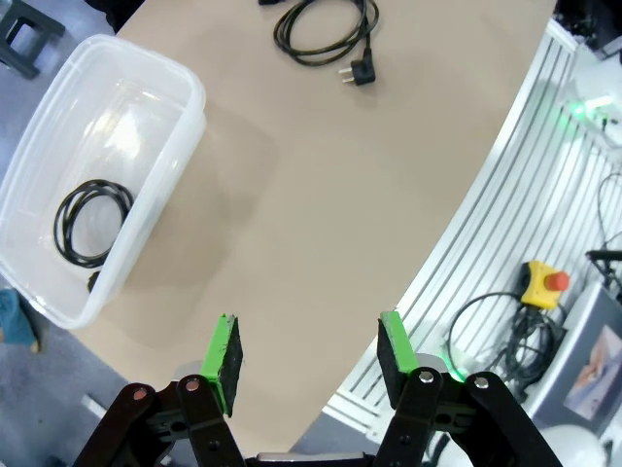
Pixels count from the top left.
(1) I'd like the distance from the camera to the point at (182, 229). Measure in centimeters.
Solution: 45.5 cm
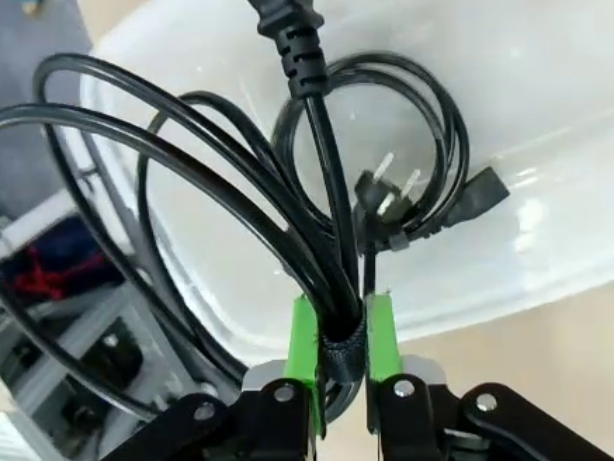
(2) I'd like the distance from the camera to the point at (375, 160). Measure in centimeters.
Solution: 34.0 cm
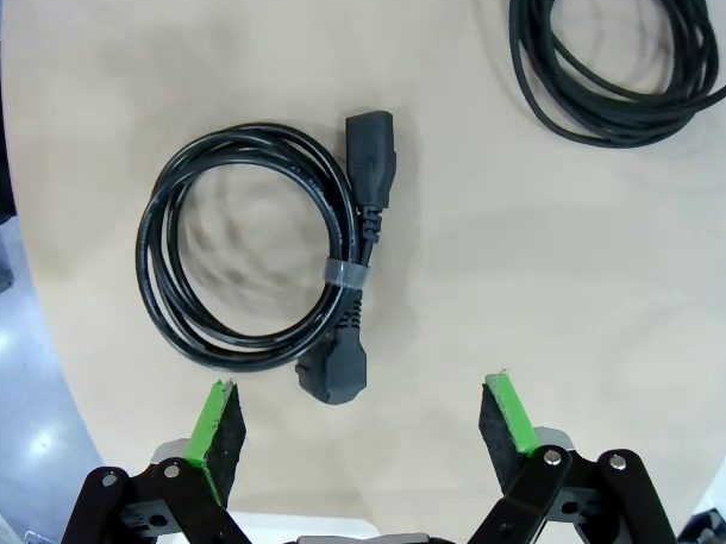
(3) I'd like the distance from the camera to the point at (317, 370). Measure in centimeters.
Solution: 21.3 cm
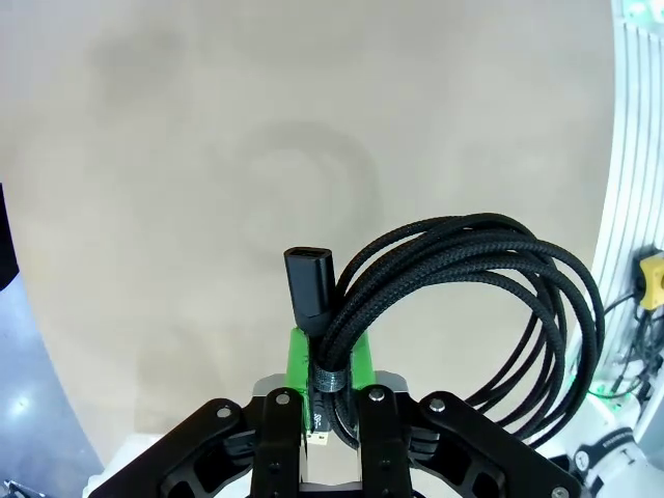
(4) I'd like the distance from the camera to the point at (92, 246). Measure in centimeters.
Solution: 29.9 cm
